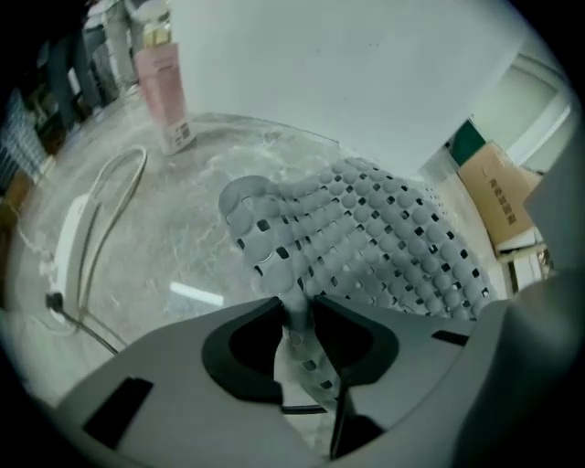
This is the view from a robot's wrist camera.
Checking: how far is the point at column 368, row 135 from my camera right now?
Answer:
26.1 cm
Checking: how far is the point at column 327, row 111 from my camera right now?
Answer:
23.7 cm
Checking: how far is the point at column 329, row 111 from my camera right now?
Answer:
23.9 cm
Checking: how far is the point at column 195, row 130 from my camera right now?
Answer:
22.4 cm
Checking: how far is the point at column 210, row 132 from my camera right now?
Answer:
22.5 cm
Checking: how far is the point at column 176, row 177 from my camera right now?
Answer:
16.8 cm
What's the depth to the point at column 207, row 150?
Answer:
20.2 cm
